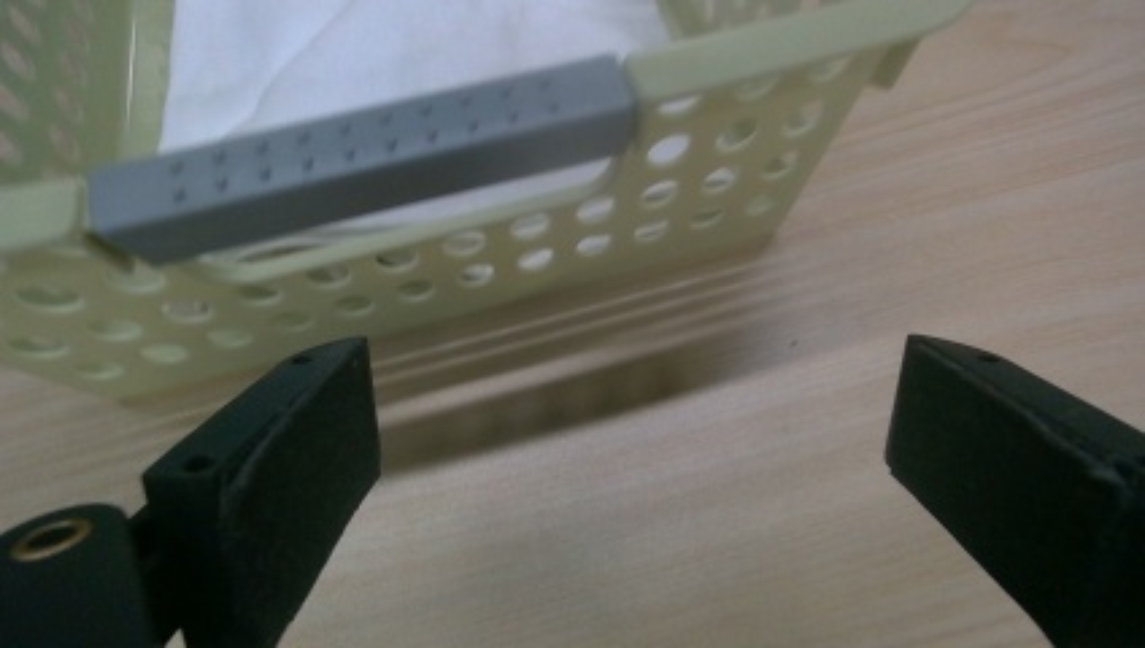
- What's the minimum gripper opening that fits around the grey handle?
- 14mm.
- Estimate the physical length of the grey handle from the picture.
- 81mm.
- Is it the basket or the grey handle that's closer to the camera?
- The grey handle.
